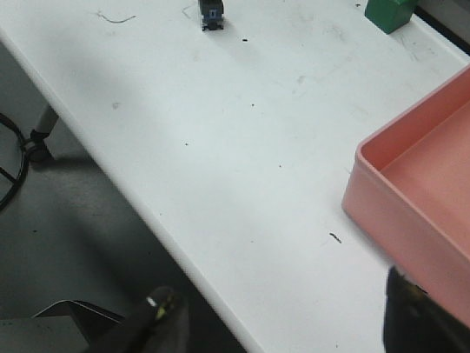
Measured at the fingertips, my distance to the pink bin at (453, 184) is 0.418 m.
